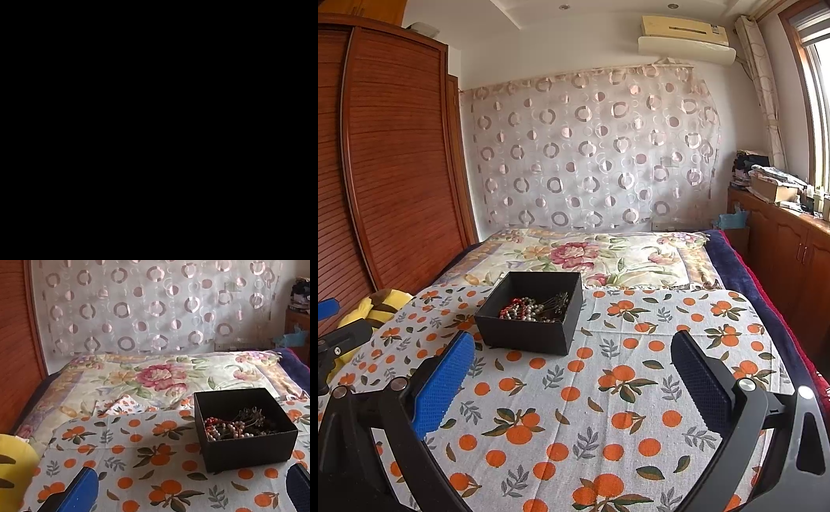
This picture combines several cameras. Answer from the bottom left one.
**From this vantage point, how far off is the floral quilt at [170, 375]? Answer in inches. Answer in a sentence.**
In camera coordinates, the floral quilt at [170, 375] has a depth of 49.3 inches.

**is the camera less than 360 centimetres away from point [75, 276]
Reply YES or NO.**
YES

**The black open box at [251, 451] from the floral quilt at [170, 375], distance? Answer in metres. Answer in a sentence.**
The distance of the black open box at [251, 451] from the floral quilt at [170, 375] is about 0.985 metres.

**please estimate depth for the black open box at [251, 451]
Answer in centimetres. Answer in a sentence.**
Measured from the camera, the black open box at [251, 451] is 27.7 centimetres away.

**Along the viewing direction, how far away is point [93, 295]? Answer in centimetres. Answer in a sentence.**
In this image, the depth of point [93, 295] is roughly 201.5 centimetres.

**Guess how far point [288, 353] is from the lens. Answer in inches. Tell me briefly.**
Point [288, 353] has a depth from the camera of 53.5 inches.

